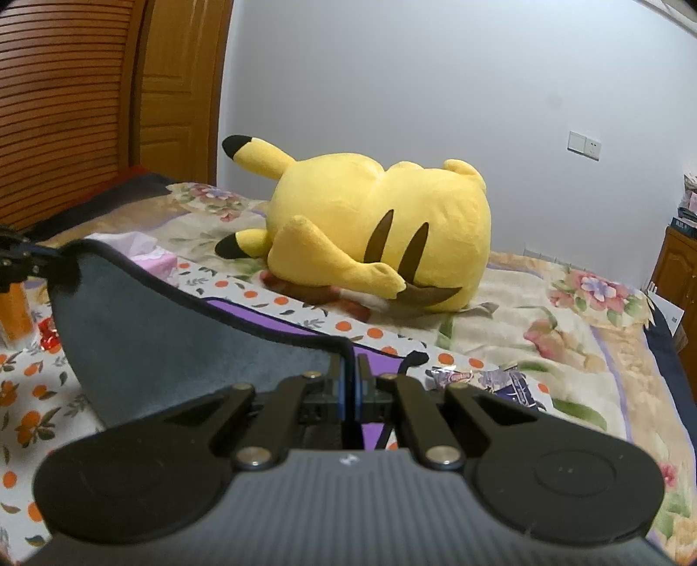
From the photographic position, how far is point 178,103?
135.4 cm

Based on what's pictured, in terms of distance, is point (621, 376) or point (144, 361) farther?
point (621, 376)

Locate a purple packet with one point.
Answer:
(492, 383)

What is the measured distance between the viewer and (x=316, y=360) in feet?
0.516

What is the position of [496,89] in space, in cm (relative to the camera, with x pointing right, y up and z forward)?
(65.6, 88.8, 114.5)

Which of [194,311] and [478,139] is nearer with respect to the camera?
[194,311]

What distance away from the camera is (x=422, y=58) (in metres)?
1.204

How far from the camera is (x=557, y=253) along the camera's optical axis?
1.320 metres

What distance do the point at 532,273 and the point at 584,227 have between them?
2.970ft

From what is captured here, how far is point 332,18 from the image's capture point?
1240 millimetres

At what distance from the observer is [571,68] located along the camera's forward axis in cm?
94.9

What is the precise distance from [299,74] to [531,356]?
5.536 feet

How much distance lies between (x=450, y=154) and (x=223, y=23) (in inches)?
61.22

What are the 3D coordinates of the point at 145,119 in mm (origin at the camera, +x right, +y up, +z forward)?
(-1022, 833, 1206)

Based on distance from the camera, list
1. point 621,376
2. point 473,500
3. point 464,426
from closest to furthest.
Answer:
point 473,500 → point 464,426 → point 621,376

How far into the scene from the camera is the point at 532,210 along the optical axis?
4.262ft

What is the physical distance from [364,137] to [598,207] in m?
1.196

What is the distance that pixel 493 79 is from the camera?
44.46 inches
